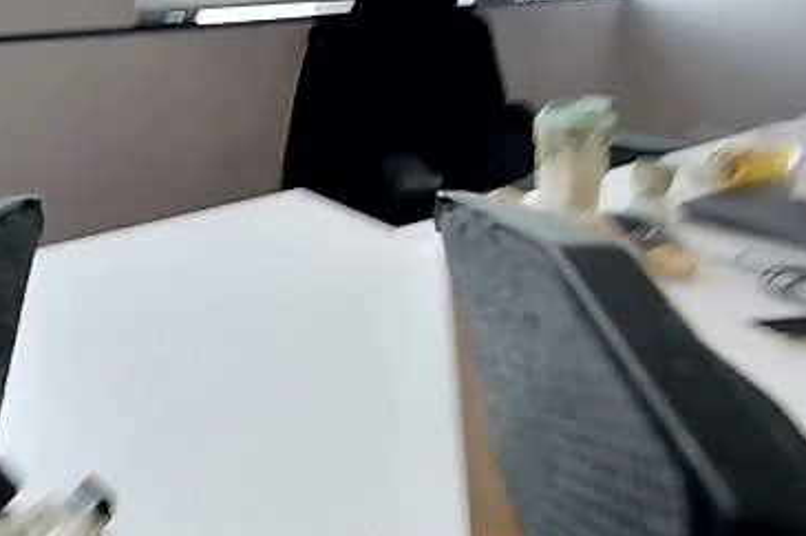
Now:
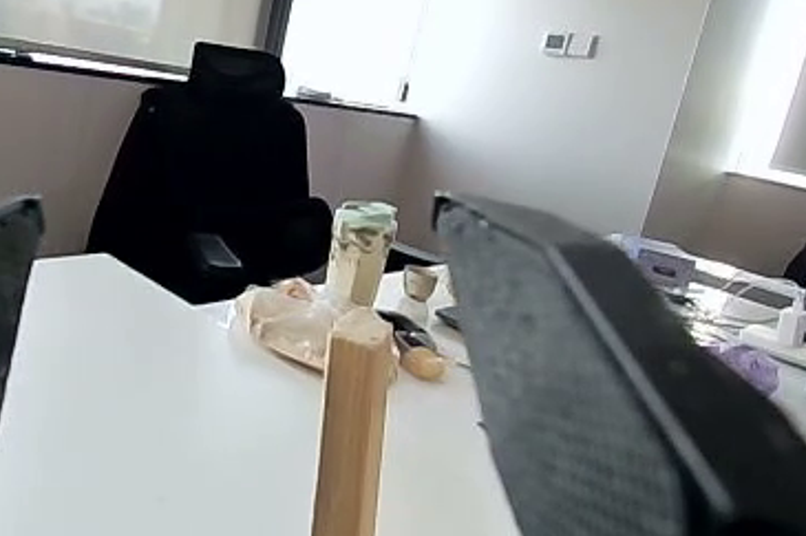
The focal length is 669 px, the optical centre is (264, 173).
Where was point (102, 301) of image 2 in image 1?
[295, 245]
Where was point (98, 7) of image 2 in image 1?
out of view
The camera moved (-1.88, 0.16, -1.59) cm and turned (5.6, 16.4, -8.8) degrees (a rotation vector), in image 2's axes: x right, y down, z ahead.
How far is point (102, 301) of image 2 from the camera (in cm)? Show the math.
Same point in image 1: (295, 245)
Lens distortion: small
Corrected for the turn = (295, 245) rotated by (-5.6, -16.4, 8.8) degrees = (82, 304)
Parallax in x = 82 - 102 = -20 px
Pixels from centre = 82 - 264 = -182 px
Depth = (focal length * move right - pixels from centre * move ahead) / parallax = (669 * (-1.88) - (-182) * (-1.59)) / (-20) = (-1257.72 - 289.38) / (-20) = -1547.1 / (-20) = 77.4 cm
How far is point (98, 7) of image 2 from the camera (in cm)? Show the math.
Same point in image 1: out of view, so can't triangulate
Estimated depth ~ 164.8 cm
